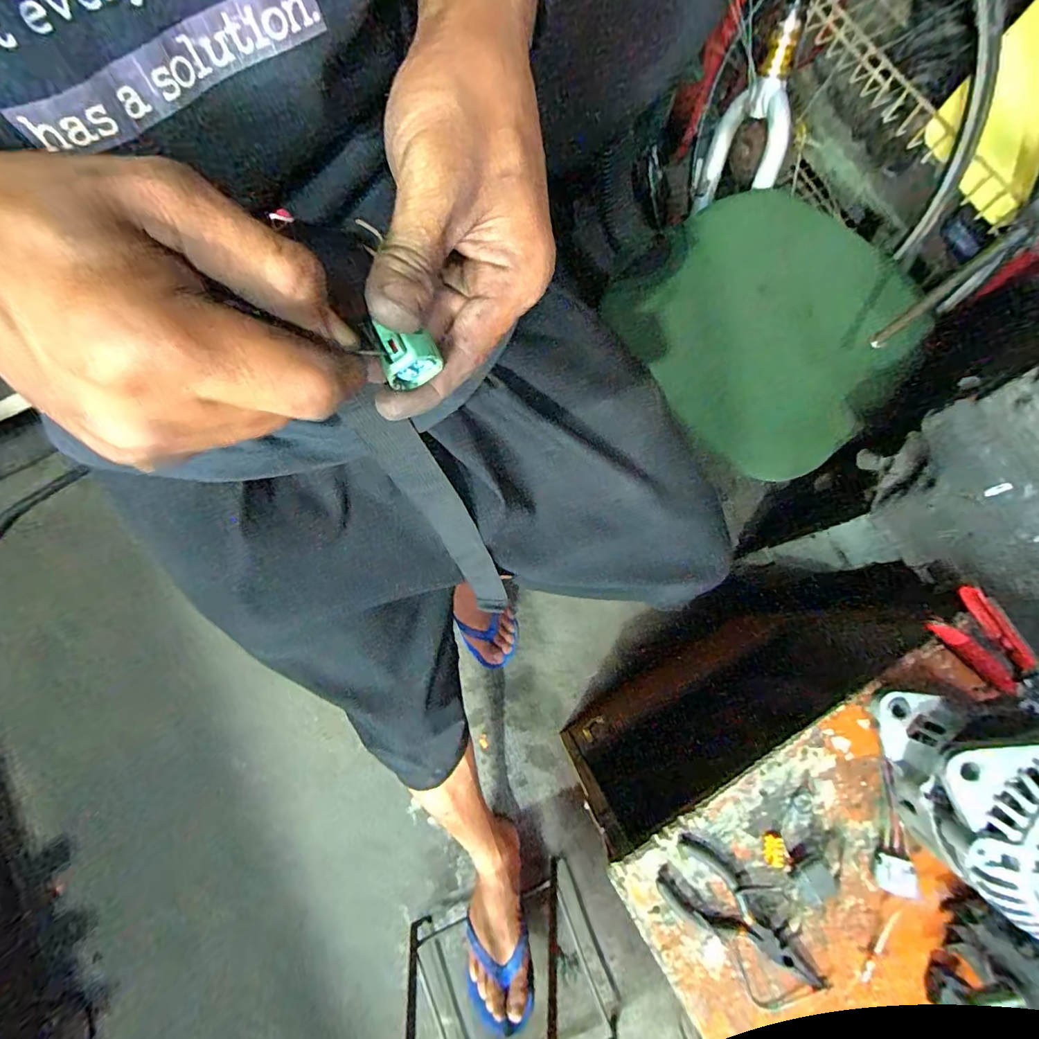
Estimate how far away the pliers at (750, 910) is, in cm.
39.6
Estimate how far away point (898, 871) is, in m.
0.388
